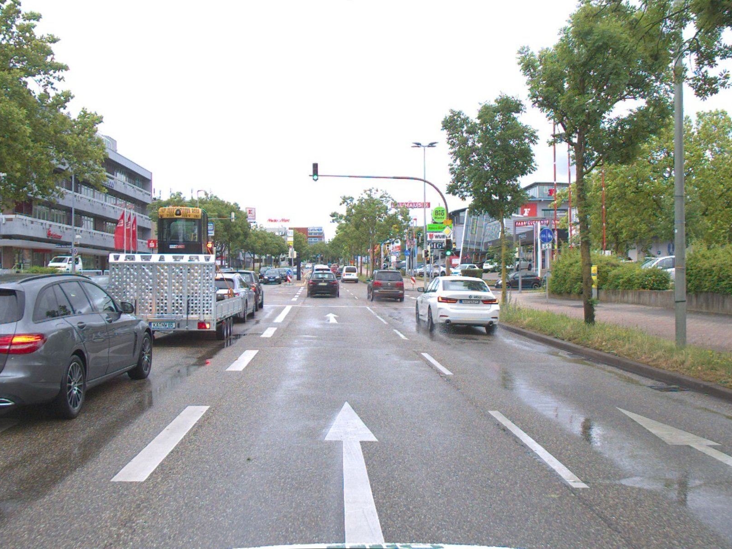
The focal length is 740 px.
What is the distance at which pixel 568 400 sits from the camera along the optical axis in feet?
30.4

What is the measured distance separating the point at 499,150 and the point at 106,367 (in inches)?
763

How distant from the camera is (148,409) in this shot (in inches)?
326

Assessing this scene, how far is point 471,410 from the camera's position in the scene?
332 inches

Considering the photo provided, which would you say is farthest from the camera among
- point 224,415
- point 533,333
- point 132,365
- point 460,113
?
point 460,113

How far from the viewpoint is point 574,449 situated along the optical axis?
264 inches

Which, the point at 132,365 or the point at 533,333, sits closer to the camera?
the point at 132,365

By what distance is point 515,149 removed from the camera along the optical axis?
24.6 metres

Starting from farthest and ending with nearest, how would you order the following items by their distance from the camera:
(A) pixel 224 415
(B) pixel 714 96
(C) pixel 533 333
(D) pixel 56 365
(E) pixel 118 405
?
1. (C) pixel 533 333
2. (B) pixel 714 96
3. (E) pixel 118 405
4. (A) pixel 224 415
5. (D) pixel 56 365

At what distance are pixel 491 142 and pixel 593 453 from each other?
19.1m

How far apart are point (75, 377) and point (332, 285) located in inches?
1342

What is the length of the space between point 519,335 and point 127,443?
45.3 ft

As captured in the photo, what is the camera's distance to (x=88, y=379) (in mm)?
7948

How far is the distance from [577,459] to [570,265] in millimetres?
29766

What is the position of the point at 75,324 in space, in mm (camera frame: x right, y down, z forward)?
(-3093, 505, 7786)

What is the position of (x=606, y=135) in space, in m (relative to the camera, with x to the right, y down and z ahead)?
(5.49, -3.03, 17.02)

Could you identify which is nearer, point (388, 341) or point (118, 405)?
point (118, 405)

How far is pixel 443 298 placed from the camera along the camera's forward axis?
18.9 m

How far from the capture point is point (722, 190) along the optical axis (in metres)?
45.0

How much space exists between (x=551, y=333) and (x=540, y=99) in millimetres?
5315

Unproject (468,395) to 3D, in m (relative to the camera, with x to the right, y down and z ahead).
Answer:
(1.32, 1.47, 9.51)

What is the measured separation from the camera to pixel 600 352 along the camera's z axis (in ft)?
46.2
